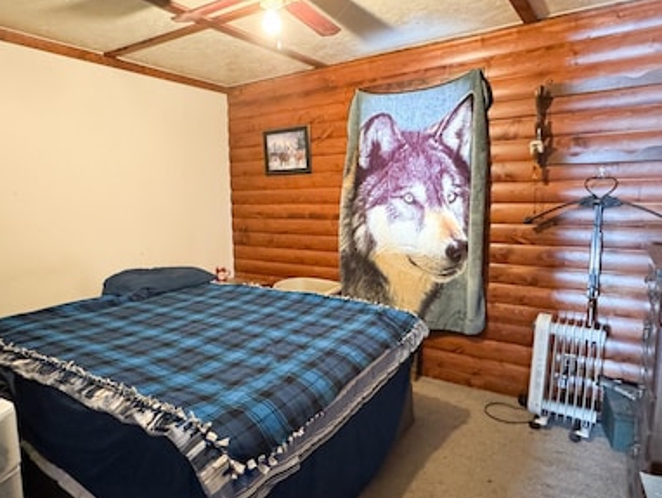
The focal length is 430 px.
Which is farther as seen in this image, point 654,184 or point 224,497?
point 654,184

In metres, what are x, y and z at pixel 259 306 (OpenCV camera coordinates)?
(-0.46, 0.36, 2.68)

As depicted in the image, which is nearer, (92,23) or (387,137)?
(92,23)

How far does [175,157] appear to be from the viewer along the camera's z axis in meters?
3.68

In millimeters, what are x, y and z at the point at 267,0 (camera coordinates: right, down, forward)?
(-275, -1061, 1810)

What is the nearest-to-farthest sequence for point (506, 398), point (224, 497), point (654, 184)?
1. point (224, 497)
2. point (654, 184)
3. point (506, 398)

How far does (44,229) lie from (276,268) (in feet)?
6.26

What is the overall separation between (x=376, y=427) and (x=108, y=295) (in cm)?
204

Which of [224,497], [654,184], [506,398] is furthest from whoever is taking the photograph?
[506,398]

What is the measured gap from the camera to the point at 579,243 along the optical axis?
267 cm

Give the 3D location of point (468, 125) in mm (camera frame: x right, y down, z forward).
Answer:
(908, -821, 2874)

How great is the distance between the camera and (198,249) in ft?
13.0

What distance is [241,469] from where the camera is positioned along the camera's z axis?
125 cm

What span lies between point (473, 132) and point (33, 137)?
2.90m

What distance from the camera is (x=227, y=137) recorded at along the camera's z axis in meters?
4.15

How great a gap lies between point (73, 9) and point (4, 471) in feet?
7.55

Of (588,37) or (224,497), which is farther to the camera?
(588,37)

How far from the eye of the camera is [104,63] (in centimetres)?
309

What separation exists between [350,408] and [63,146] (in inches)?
103

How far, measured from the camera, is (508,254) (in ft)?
9.51

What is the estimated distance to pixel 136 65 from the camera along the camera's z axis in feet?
10.8

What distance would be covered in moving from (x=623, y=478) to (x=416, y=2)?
105 inches

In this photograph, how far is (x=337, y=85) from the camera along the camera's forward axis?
11.3 ft
